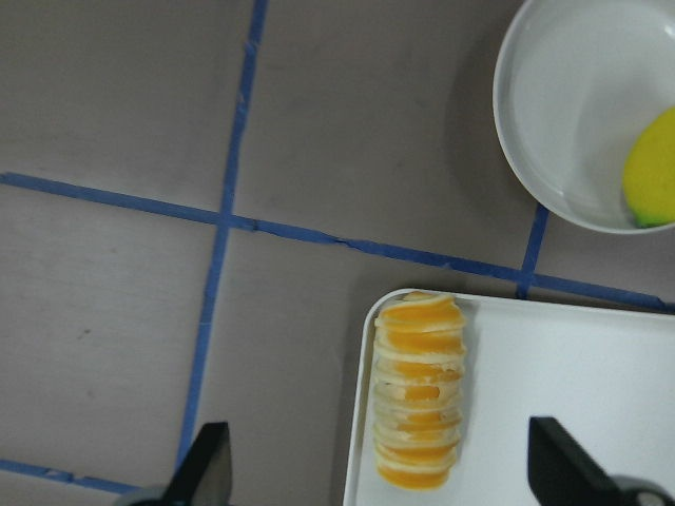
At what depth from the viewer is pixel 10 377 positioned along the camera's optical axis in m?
0.398

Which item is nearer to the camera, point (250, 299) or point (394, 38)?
point (394, 38)

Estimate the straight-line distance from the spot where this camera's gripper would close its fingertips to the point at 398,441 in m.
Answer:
0.210

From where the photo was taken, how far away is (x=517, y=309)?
377mm

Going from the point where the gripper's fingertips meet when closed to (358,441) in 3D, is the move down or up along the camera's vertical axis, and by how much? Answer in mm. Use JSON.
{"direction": "down", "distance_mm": 93}

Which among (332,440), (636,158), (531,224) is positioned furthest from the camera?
(332,440)

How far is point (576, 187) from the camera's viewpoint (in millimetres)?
358

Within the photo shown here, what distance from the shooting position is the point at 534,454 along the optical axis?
0.140 m

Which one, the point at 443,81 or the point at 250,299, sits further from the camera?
the point at 250,299

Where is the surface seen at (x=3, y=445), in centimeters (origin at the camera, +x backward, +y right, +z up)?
(-40.6, -28.1, -16.1)

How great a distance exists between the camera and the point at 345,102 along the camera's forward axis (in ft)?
1.189

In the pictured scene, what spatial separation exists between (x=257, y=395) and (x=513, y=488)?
22.0cm

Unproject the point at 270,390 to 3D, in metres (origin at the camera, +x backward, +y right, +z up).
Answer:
(-0.394, -0.056, -0.111)

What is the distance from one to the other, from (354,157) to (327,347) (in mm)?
149

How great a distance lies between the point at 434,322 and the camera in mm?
344

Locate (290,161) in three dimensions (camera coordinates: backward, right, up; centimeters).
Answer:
(-36.9, -3.7, 6.9)

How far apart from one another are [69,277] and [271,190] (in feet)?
0.573

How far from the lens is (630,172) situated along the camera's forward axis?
1.101ft

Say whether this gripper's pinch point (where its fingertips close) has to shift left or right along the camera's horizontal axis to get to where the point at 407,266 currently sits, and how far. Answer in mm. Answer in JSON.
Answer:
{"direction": "right", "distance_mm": 41}

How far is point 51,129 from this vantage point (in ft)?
1.213

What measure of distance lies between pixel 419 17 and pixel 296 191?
0.154 m

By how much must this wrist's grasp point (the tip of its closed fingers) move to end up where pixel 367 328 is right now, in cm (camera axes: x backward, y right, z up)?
(-21.4, 0.9, 0.0)

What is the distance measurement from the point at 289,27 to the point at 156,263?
20.3 centimetres

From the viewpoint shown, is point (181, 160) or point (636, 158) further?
point (181, 160)

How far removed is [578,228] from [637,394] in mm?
141

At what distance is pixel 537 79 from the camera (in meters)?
0.349

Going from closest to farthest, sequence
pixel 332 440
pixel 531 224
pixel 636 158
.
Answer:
pixel 636 158 → pixel 531 224 → pixel 332 440
